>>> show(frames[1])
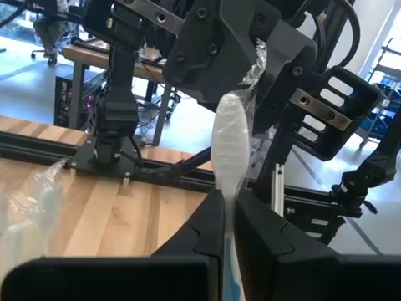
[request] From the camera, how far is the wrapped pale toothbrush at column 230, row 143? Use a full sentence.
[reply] The camera depth at the wrapped pale toothbrush at column 230, row 143 is 95 millimetres.
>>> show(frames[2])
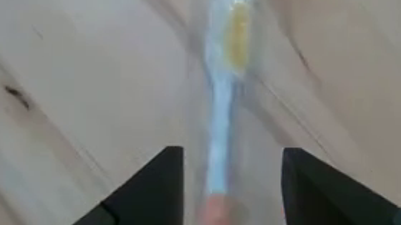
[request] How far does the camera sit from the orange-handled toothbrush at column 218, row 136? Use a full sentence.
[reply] Measured from the camera, the orange-handled toothbrush at column 218, row 136 is 147 millimetres away.
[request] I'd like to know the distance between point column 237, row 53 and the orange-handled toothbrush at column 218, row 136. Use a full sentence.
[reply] Going straight from point column 237, row 53 to the orange-handled toothbrush at column 218, row 136 covers 27 millimetres.
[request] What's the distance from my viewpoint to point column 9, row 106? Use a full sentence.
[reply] Point column 9, row 106 has a depth from the camera of 149 millimetres.
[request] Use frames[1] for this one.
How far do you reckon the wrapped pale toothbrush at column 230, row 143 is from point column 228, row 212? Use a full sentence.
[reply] The distance from the wrapped pale toothbrush at column 230, row 143 to point column 228, row 212 is 24 millimetres.
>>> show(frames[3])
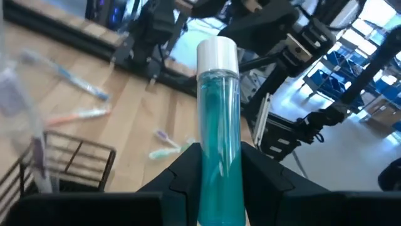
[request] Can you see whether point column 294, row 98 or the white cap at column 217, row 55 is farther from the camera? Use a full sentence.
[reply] In this photo, of point column 294, row 98 and the white cap at column 217, row 55, the more distant one is point column 294, row 98.
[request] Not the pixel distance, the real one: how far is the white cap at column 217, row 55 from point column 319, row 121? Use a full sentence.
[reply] Point column 319, row 121 lies at a distance from the white cap at column 217, row 55 of about 678 millimetres.
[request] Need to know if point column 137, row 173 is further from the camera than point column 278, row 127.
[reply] No
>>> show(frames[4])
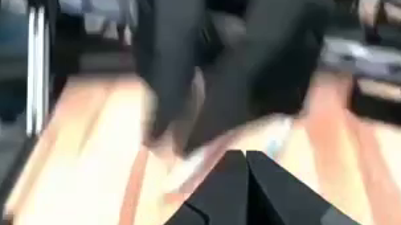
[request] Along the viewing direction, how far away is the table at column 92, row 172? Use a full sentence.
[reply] Measured from the camera, the table at column 92, row 172 is 471 millimetres away.
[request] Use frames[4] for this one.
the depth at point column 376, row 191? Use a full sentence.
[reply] The distance between the lens and point column 376, row 191 is 411 millimetres.
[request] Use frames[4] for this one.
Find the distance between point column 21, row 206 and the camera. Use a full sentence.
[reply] The z-distance from the camera to point column 21, row 206 is 443 millimetres.
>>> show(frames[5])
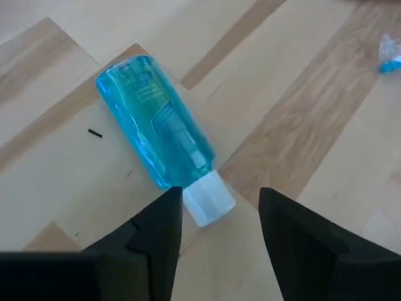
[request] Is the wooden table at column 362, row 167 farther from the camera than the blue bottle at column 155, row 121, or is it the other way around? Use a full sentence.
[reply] Seen from the camera, of the wooden table at column 362, row 167 and the blue bottle at column 155, row 121 the further one is the wooden table.
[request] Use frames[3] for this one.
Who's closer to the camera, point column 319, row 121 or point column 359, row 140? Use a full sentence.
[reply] Comparing how far point column 319, row 121 and point column 359, row 140 are from the camera, the nearer is point column 319, row 121.
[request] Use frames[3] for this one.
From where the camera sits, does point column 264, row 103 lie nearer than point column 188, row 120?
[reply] No
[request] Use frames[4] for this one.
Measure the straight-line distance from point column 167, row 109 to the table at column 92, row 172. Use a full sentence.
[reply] A string stretched from point column 167, row 109 to the table at column 92, row 172 would measure 366 millimetres.
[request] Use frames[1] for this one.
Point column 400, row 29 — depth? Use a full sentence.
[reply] The estimated depth of point column 400, row 29 from the camera is 3692 millimetres.
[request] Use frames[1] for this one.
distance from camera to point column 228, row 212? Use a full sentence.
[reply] The camera is separated from point column 228, row 212 by 92 millimetres.
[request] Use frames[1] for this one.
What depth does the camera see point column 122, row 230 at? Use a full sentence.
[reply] The photo places point column 122, row 230 at a depth of 452 millimetres.
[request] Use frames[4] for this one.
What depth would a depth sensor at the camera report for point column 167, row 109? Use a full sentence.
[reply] The range from the camera to point column 167, row 109 is 129 millimetres.
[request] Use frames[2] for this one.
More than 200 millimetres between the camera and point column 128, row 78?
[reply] No
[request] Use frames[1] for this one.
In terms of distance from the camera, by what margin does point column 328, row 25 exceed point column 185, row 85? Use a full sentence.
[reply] Depth-wise, point column 328, row 25 exceeds point column 185, row 85 by 326 millimetres.
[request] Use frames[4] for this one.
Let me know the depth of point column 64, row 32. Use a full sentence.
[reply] Measured from the camera, point column 64, row 32 is 577 millimetres away.
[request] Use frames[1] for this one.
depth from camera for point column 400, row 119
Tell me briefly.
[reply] The camera depth at point column 400, row 119 is 587 millimetres.
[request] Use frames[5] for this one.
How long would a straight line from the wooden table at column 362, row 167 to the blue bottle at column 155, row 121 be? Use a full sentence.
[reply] From the wooden table at column 362, row 167 to the blue bottle at column 155, row 121 it is 138 millimetres.
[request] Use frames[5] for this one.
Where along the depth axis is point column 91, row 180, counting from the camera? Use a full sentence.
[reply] Point column 91, row 180 appears at a camera distance of 133 millimetres.
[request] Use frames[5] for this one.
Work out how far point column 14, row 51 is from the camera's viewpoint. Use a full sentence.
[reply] From where the picture was taken, point column 14, row 51 is about 141 millimetres away.
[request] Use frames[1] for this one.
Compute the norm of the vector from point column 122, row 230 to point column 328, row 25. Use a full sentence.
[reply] Point column 122, row 230 and point column 328, row 25 are 507 millimetres apart.
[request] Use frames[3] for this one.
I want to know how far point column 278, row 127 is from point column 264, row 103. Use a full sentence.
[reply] A string stretched from point column 278, row 127 to point column 264, row 103 would measure 130 millimetres.
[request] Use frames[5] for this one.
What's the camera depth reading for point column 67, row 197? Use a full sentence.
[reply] The distance from the camera to point column 67, row 197 comes out to 128 millimetres.
